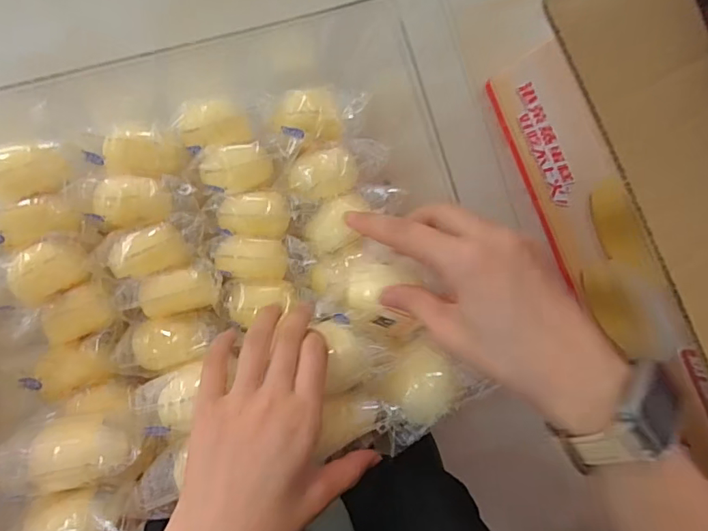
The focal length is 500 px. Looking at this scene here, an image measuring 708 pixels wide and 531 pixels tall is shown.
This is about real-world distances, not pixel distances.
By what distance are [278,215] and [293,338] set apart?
0.124 metres

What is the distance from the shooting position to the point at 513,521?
1.569ft

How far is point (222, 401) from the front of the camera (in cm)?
27.4

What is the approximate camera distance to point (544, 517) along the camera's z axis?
18.33 inches

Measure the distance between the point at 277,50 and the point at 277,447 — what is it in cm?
30.3

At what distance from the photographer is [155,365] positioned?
0.356 meters

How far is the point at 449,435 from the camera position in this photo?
0.515 meters

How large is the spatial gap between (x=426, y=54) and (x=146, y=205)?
12.24 inches

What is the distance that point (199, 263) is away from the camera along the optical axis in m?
0.359

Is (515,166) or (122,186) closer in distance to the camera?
(122,186)

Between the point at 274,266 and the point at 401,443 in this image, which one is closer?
the point at 401,443

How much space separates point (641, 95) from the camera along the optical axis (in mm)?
350

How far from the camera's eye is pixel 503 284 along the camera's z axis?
9.87 inches

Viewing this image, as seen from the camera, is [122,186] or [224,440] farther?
[122,186]

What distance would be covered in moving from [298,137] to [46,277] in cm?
21.1

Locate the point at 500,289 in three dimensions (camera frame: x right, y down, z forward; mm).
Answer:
(69, 11, 250)

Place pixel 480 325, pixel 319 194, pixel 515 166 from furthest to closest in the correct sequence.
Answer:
1. pixel 515 166
2. pixel 319 194
3. pixel 480 325

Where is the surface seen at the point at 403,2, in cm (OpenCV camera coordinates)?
(4.5, -25.4, 48.4)

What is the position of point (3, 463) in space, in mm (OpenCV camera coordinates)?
(-200, 113, 268)

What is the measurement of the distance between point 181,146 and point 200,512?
0.810 ft

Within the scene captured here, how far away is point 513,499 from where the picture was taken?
0.482 meters

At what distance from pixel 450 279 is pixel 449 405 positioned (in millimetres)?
117

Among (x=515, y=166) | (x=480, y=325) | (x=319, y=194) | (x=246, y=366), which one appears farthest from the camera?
(x=515, y=166)
